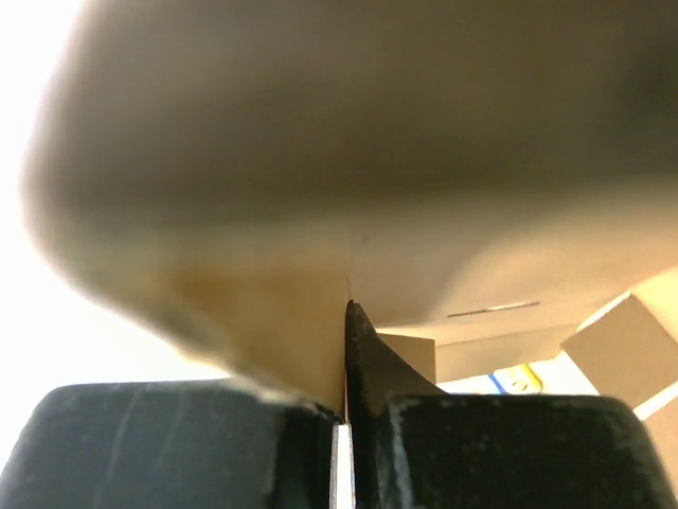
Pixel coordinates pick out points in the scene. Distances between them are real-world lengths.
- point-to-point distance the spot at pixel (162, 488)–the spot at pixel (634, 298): 12 in
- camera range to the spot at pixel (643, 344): 10 in
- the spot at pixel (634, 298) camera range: 10 in
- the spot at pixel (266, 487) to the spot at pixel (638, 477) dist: 1 in
